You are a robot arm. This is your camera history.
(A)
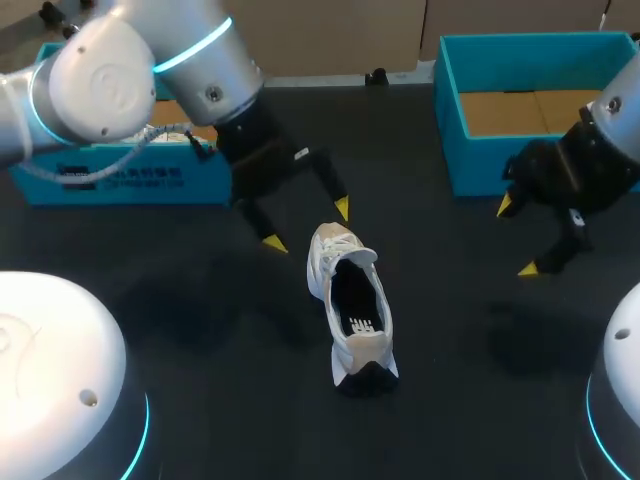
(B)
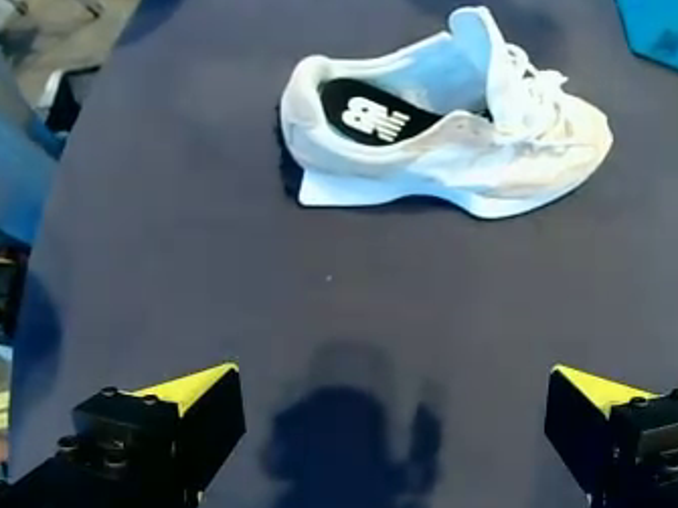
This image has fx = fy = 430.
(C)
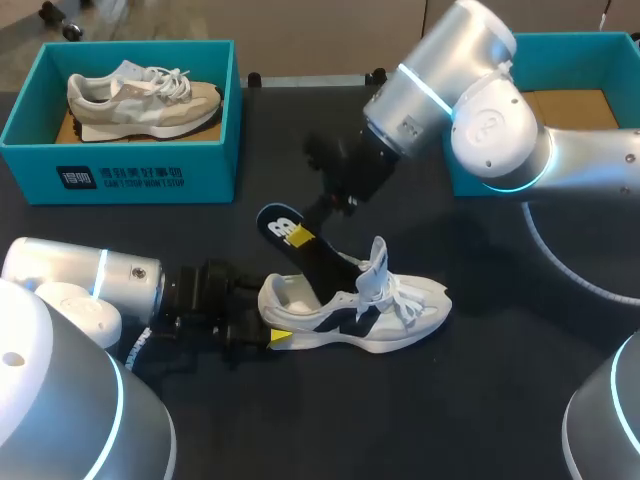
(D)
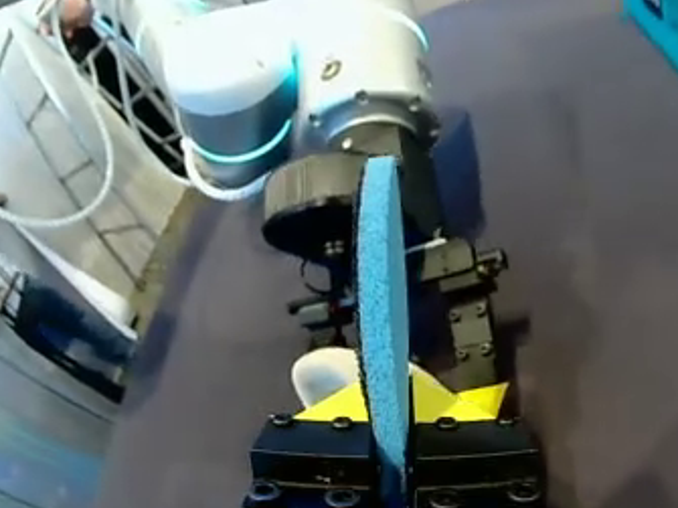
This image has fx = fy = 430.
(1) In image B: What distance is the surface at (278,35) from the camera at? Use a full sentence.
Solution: The surface at (278,35) has a depth from the camera of 41.5 centimeters.
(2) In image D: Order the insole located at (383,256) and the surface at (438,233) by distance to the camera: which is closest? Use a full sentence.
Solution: Of the insole located at (383,256) and the surface at (438,233), the lower depth value goes to the insole located at (383,256).
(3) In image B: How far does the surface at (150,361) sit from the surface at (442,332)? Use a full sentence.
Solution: The segment joining the surface at (442,332) and the surface at (150,361) has a length of 24.5 centimeters.
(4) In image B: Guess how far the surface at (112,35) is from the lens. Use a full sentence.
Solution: The surface at (112,35) appears at a camera distance of 141.9 centimeters.
